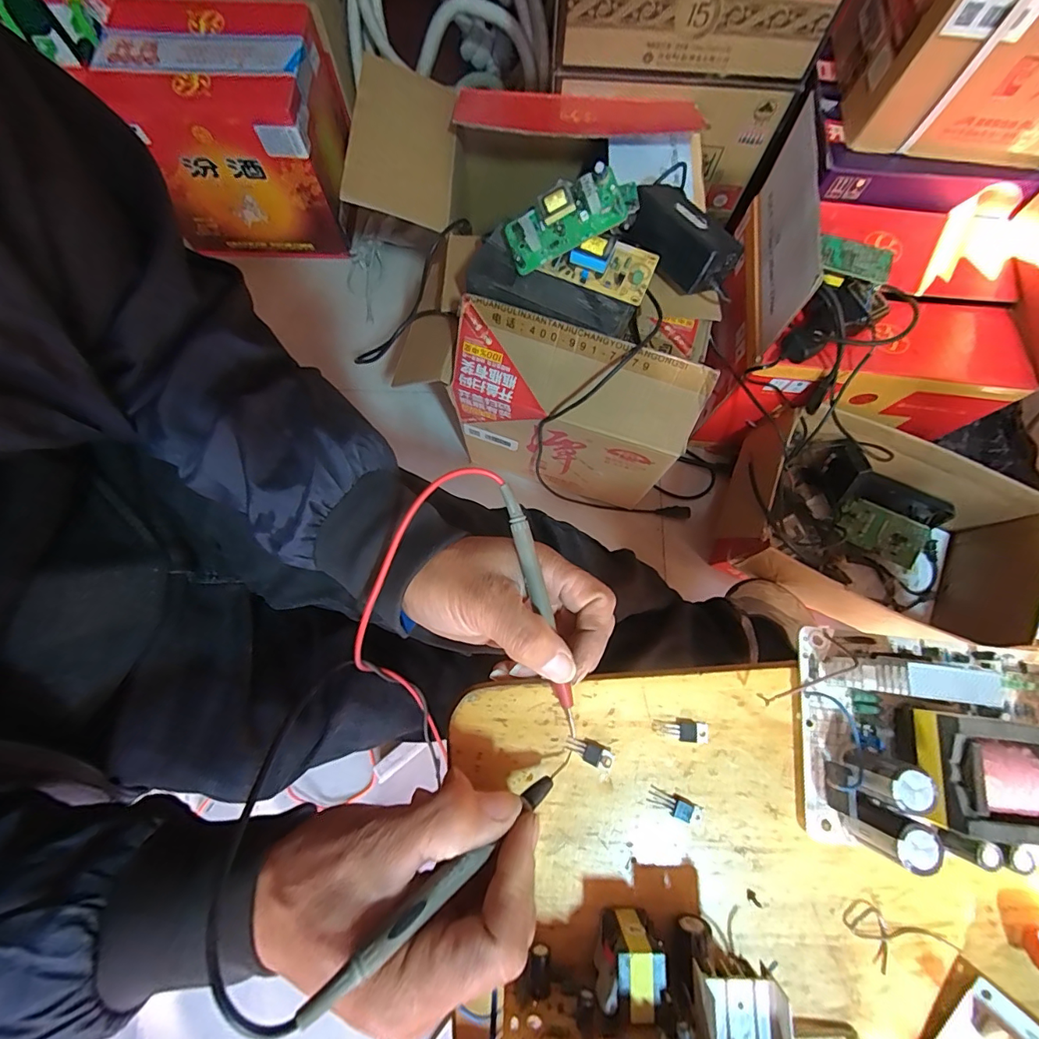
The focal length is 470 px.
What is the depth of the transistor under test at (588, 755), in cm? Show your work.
Opposite edges: (567, 738), (612, 764)
Actual size ≈ 2.9 cm
Apparent size = sqrt((612 - 567)^2 + (764 - 738)^2) = 52 px
Depth = focal length * actual size / apparent size = 470 * 2.9 / 52 = 26.2 cm
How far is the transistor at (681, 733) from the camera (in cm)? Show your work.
Opposite edges: (653, 726), (709, 734)
Actual size ≈ 3.1 cm
Apparent size = sqrt((709 - 653)^2 + (734 - 726)^2) = 57 px
Depth = focal length * actual size / apparent size = 470 * 3.1 / 57 = 25.6 cm
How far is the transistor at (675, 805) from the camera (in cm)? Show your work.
Opposite edges: (648, 790), (701, 818)
Actual size ≈ 3.2 cm
Apparent size = sqrt((701 - 648)^2 + (818 - 790)^2) = 60 px
Depth = focal length * actual size / apparent size = 470 * 3.2 / 60 = 25.1 cm
